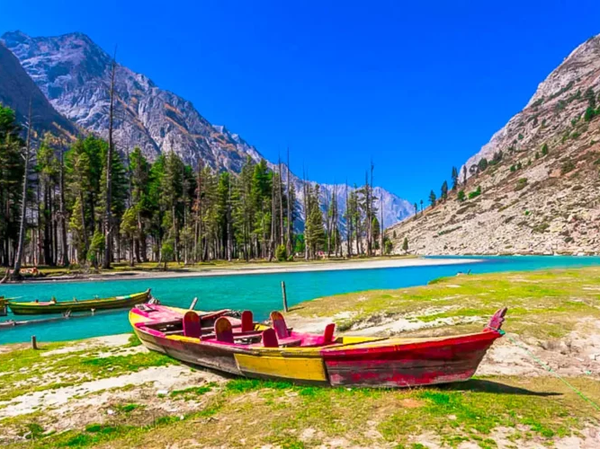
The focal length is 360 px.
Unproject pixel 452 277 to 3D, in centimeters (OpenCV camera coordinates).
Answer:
(1330, 466, 3193)

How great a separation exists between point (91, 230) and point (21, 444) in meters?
56.7

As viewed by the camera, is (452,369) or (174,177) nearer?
(452,369)

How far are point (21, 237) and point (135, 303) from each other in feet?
60.3

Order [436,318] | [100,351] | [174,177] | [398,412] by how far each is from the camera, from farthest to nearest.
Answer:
[174,177] → [436,318] → [100,351] → [398,412]

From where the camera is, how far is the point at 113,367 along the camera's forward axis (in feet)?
33.7

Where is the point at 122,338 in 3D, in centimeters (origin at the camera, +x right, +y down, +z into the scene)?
(-706, 457, 1438)

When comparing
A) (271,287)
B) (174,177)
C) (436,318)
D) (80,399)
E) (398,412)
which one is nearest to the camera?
(398,412)

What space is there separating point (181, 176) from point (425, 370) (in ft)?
213

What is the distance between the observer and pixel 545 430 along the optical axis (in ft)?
19.4

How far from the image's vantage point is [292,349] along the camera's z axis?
8037 millimetres

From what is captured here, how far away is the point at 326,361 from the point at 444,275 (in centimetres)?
3904

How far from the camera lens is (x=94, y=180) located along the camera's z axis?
54776 millimetres

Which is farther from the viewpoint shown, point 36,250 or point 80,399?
point 36,250

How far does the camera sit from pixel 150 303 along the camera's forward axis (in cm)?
1596

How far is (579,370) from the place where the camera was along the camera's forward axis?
9.47m

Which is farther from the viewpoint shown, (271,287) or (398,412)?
(271,287)

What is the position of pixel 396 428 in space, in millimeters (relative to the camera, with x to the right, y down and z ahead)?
(1590, 3387, 6054)

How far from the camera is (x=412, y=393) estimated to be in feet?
24.1

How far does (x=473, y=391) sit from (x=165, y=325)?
9386 mm

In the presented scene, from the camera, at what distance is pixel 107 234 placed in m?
41.1

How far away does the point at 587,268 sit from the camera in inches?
1436

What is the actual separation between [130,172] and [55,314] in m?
46.4
